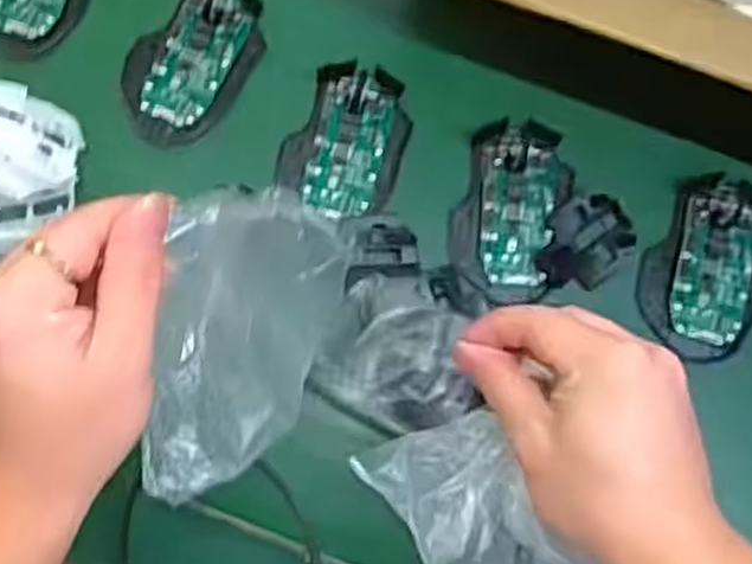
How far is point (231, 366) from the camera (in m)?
0.411
